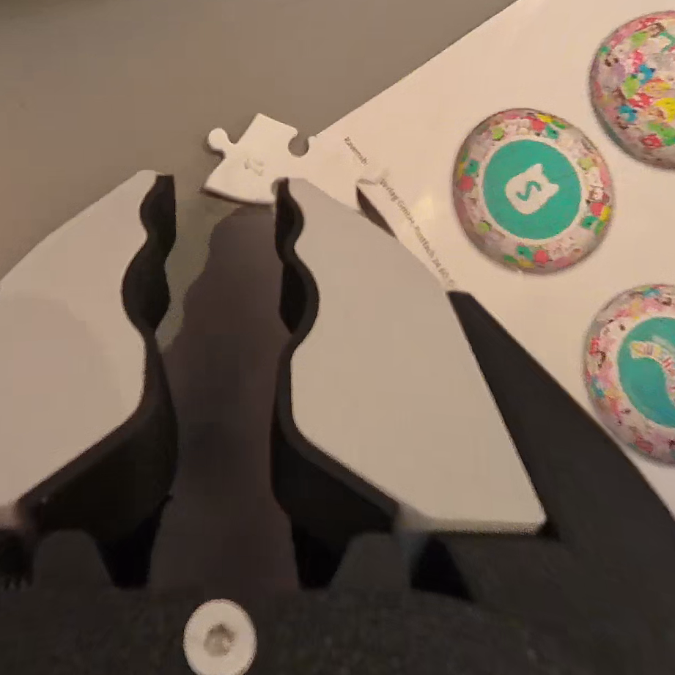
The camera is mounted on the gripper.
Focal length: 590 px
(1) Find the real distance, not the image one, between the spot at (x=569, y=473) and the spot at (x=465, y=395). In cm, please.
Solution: 1.4 centimetres
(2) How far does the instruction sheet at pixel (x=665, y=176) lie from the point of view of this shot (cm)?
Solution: 17.8 centimetres
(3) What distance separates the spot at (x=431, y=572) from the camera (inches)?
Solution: 2.8 inches
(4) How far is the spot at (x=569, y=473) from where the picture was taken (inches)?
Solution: 3.0 inches
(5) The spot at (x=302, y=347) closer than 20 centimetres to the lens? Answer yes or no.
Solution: yes
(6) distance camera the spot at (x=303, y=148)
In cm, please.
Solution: 15.6 centimetres
